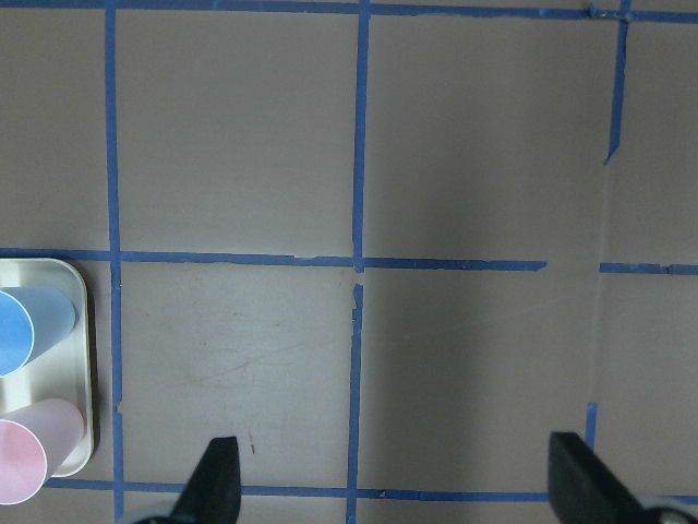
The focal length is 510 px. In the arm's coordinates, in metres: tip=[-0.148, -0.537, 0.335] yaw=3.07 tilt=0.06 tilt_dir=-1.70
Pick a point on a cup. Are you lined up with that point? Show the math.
Cup: pixel (39, 433)
Where the gripper would land: (366, 303)
Offset right in the image ≈ -0.286 m
Offset up in the image ≈ -0.097 m
Image right, in the arm's axes = (cos(yaw), sin(yaw)) = (cos(3.07), sin(3.07)) = (-0.997, 0.072)
Image up, in the arm's axes = (-sin(yaw), cos(yaw)) = (-0.072, -0.997)
Move = offset right · image right + offset up · image up = -0.286 · (-0.997, 0.072) + (-0.097) · (-0.072, -0.997) = (0.292, 0.076) m
Goal = tip + move = (-0.148, -0.537) + (0.292, 0.076) = (0.144, -0.461) m
Length of the move = √(0.292² + 0.076²) = 0.302 m
Lined up (within 0.02 m)? 0.302 ≥ 0.02, so no
